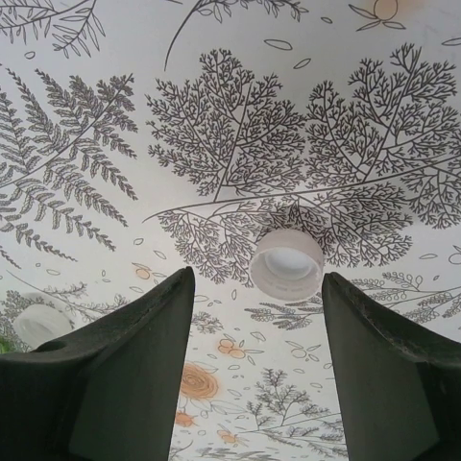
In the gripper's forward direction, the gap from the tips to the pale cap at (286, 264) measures 8 millimetres.
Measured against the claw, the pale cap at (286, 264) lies right.
